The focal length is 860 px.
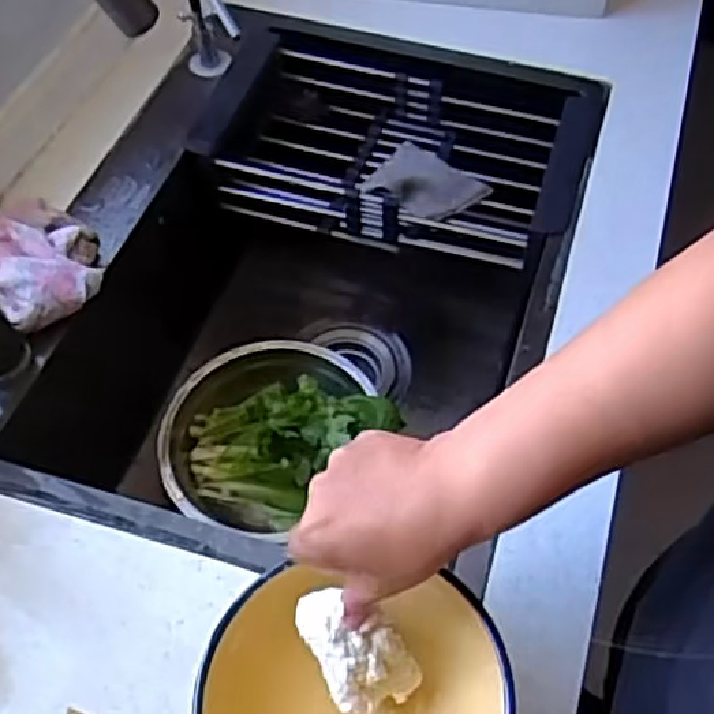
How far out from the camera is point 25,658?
56.8 centimetres

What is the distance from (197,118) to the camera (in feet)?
2.787

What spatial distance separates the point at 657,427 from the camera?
1.324 feet

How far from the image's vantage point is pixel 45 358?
71.2 centimetres

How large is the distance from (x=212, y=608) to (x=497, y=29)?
2.132 ft

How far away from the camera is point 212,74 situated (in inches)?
34.47

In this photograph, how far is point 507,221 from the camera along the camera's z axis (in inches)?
34.16

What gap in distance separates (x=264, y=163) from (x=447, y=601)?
53.3 centimetres

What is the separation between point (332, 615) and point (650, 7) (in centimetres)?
74.2

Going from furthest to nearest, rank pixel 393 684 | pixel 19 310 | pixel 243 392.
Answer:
pixel 243 392 → pixel 19 310 → pixel 393 684

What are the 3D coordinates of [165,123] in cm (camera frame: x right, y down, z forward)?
(-18.6, -22.8, 84.1)

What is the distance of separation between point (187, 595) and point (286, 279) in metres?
0.583

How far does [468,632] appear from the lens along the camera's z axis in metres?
0.530

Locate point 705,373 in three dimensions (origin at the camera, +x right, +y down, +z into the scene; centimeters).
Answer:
(16.5, 0.8, 39.5)

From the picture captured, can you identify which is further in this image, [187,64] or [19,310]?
[187,64]

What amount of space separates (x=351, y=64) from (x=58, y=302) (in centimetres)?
41.2

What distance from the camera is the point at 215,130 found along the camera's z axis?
852 mm

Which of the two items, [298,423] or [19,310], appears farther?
[298,423]

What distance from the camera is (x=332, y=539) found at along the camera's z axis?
1.445 feet

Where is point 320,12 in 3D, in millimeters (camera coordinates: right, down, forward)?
(-39, -369, 910)

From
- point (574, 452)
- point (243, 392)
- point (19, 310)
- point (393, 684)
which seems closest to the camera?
point (574, 452)

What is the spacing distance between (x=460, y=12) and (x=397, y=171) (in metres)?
0.192

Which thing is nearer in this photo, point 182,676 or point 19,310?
point 182,676
